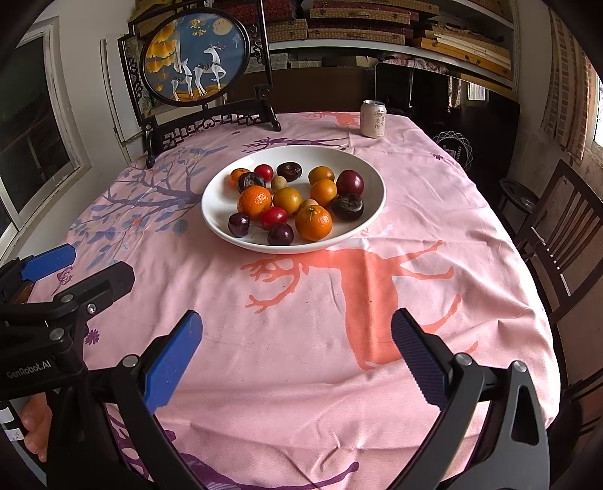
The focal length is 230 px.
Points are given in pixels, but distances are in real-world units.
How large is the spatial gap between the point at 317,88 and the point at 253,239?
1157 millimetres

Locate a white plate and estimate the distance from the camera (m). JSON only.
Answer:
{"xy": [215, 218], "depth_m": 0.290}

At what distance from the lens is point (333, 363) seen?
178 millimetres

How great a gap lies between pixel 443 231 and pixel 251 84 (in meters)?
1.305

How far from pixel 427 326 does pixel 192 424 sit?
225mm

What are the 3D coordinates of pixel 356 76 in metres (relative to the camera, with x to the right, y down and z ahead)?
(0.309, -0.897, 0.962)

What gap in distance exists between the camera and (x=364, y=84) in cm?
97.8

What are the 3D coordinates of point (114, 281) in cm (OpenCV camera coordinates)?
(-9.7, 1.9, 9.4)

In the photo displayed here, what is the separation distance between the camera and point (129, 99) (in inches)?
38.88

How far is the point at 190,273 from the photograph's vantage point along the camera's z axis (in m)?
0.257

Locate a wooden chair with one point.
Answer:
[561, 233]

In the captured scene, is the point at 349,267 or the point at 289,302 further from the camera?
the point at 349,267

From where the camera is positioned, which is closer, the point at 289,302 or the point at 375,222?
the point at 289,302

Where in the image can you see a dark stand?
[194, 58]

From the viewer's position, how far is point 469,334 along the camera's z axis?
0.529ft

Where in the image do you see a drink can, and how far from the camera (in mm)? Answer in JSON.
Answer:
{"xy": [373, 118], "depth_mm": 478}

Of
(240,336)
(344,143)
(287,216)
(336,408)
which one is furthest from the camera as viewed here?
(344,143)

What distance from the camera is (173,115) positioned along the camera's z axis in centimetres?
117.8

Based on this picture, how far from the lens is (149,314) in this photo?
21.6 cm

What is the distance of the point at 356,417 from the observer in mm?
138

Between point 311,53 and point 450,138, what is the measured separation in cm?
96.6
